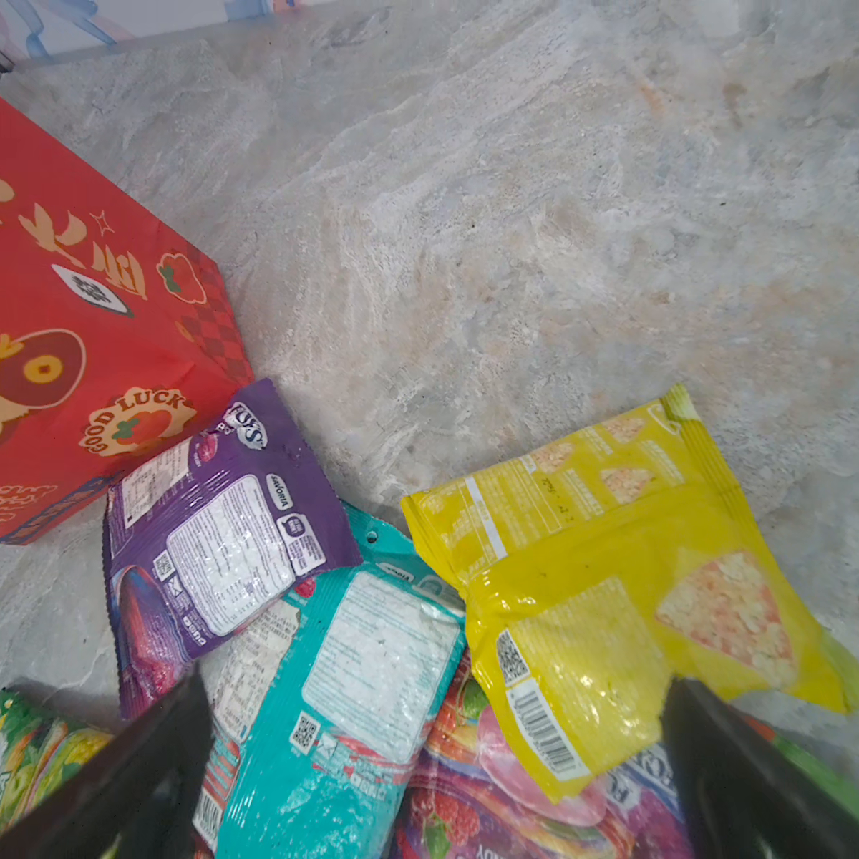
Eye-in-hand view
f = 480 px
Query: If a line-scan sensor read this frame column by column starting from the left edge, which would it capture first, the teal packet seen at (326, 723) or the yellow plastic packet seen at (598, 547)?
Result: The teal packet
Query: In the camera view, does sliding the teal packet seen at (326, 723) toward the yellow plastic packet seen at (598, 547) mean moving it left or right?
Result: Right
